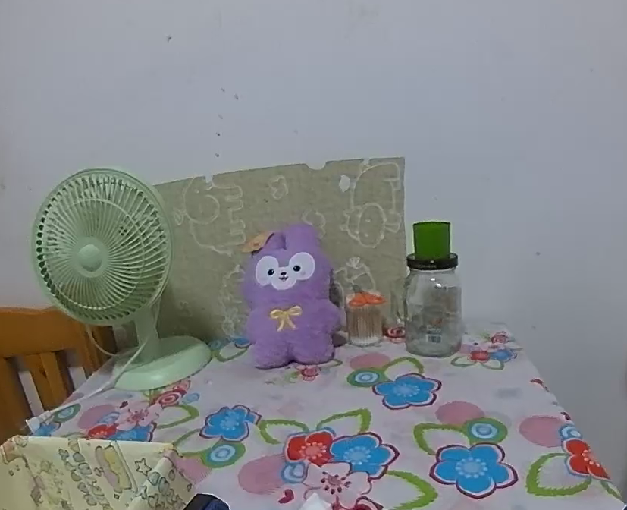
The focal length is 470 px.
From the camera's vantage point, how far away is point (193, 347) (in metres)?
0.734

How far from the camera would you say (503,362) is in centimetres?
58.9

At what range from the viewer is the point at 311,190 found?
0.765m

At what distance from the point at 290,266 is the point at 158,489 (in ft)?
1.494

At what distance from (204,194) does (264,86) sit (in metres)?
0.204

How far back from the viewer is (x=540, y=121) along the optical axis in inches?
27.24

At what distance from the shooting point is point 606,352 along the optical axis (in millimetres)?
741

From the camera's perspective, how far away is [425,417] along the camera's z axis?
1.580ft

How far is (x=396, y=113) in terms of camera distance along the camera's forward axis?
0.724 m

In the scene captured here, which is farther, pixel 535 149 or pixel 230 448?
pixel 535 149

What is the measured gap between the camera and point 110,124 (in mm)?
780

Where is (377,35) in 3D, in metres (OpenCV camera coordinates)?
(0.083, -0.363, 0.703)

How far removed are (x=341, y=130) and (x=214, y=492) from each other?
22.04 inches

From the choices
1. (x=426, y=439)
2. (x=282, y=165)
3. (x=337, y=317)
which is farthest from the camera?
(x=282, y=165)

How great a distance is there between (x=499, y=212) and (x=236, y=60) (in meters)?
0.509

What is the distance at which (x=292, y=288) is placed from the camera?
0.680 meters

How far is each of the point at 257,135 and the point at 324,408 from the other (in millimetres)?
455

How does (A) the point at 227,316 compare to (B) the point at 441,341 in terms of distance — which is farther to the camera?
(A) the point at 227,316

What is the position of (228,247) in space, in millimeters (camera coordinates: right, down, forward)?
(-146, -16, 798)

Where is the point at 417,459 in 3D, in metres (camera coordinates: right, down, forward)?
(0.096, 0.194, 0.407)

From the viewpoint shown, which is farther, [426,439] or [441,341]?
[441,341]

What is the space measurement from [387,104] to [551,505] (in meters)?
0.618

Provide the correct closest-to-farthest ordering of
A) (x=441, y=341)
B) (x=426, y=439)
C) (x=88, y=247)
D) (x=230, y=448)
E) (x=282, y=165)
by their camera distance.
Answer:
(x=426, y=439), (x=230, y=448), (x=88, y=247), (x=441, y=341), (x=282, y=165)
